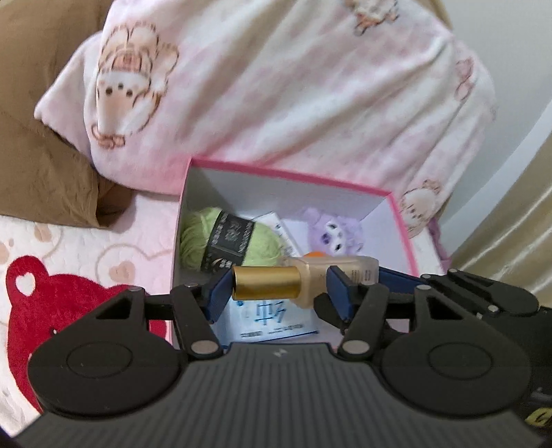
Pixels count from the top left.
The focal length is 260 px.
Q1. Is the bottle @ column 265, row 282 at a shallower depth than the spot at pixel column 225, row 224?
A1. Yes.

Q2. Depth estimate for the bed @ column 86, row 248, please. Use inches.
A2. The bed @ column 86, row 248 sits about 10.3 in away.

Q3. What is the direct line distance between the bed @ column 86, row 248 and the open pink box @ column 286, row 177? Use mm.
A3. roughly 276 mm

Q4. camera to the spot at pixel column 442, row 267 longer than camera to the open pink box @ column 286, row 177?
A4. Yes.

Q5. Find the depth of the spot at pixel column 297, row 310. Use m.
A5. 0.311 m, roughly.

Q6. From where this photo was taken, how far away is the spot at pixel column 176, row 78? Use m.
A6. 0.219 m from the camera.

